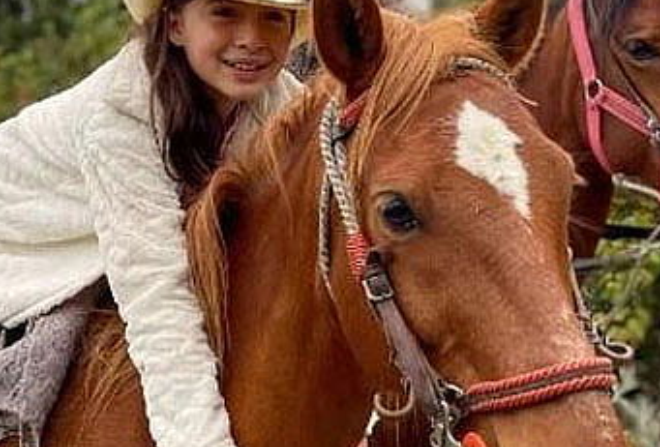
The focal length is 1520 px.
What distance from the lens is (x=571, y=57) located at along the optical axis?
14.4 feet

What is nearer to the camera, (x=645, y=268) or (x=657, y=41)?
(x=657, y=41)

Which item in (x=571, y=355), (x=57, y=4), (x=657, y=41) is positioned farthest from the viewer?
(x=57, y=4)

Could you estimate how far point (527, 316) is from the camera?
2193mm

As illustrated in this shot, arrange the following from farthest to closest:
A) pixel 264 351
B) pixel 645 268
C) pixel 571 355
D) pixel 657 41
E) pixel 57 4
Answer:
pixel 57 4 > pixel 645 268 > pixel 657 41 > pixel 264 351 > pixel 571 355

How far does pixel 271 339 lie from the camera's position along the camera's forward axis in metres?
2.74

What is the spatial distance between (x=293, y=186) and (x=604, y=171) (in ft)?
6.13

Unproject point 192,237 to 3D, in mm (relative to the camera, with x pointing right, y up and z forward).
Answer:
(-254, -25, 2808)

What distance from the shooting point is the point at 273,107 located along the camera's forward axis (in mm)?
3040

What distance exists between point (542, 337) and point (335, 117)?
1.90 ft

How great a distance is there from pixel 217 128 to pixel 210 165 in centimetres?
8

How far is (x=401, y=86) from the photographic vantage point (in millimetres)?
2415

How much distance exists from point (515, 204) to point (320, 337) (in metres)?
0.56

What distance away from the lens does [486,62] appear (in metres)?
2.50

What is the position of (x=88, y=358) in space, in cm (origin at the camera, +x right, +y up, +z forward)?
(-48, -27, 299)

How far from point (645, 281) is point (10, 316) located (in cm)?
449

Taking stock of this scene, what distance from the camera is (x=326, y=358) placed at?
8.82 feet

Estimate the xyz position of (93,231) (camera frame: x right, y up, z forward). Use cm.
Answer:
(-47, -2, 298)

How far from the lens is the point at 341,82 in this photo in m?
2.50

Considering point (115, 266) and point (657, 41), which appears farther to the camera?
point (657, 41)

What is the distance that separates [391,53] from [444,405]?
587 mm

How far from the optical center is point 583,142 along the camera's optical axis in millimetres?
4371

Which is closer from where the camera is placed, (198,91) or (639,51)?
(198,91)
